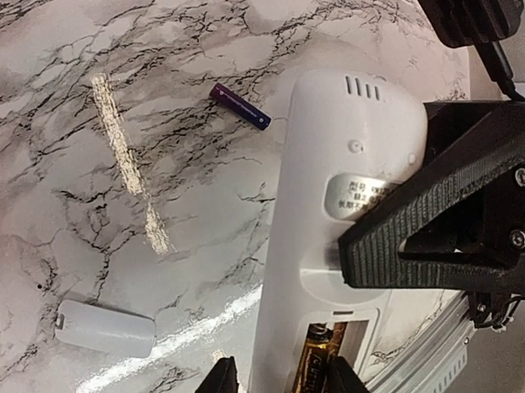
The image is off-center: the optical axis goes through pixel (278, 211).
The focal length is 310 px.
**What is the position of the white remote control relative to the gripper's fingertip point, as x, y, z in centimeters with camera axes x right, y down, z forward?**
(0.9, -5.2, -1.3)

